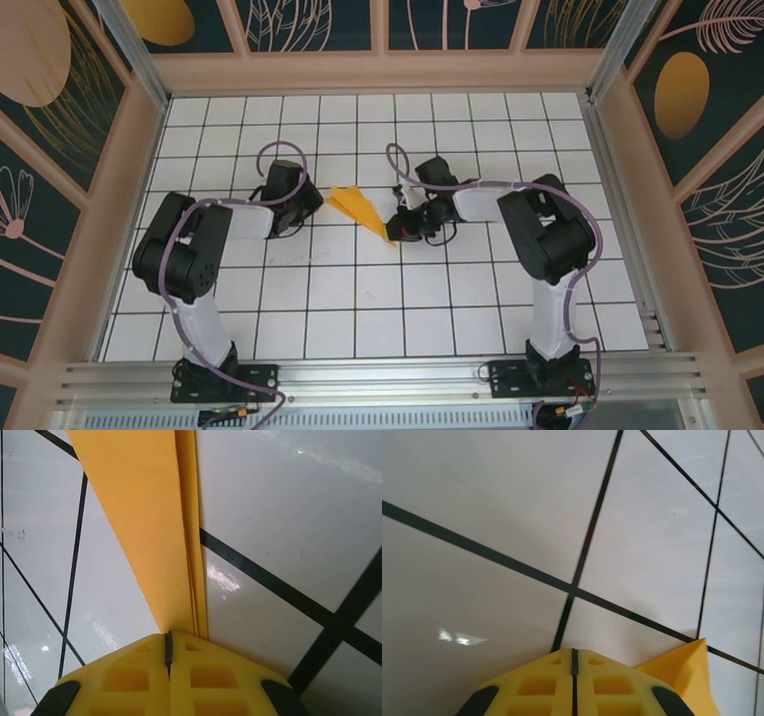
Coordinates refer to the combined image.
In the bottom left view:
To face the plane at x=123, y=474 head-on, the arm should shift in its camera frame up.
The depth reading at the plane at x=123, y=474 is 88 mm.
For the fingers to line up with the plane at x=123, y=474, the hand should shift 14 mm left.
